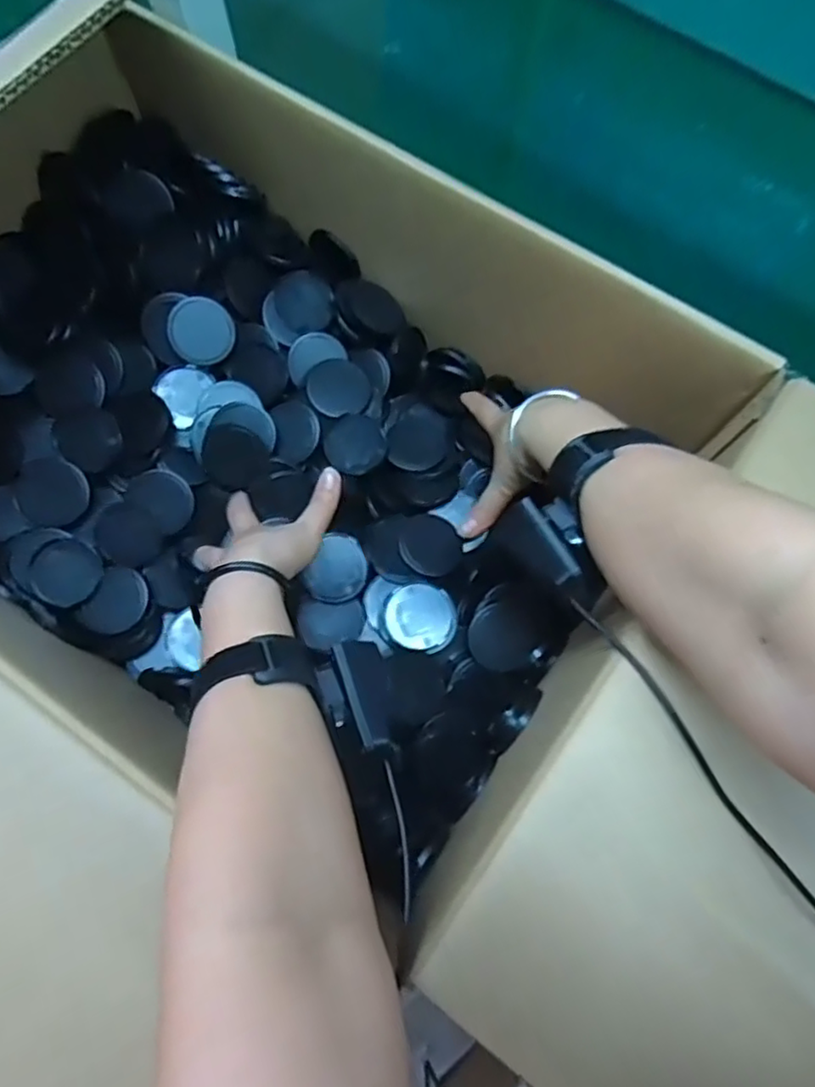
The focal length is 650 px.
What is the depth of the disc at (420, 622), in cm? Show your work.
Opposite edges: (383, 618), (458, 618)
True size ≈ 5.4 cm
Size in the image = 458 − 383 = 75 px
Distance = focal length × true size ÷ size in the image = 650 × 5.4 ÷ 75 = 46.8 cm
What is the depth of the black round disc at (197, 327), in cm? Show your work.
Opposite edges: (201, 296), (201, 366)
True size ≈ 5.6 cm
Size in the image = 366 − 296 = 70 px
Distance = focal length × true size ÷ size in the image = 650 × 5.6 ÷ 70 = 52.0 cm
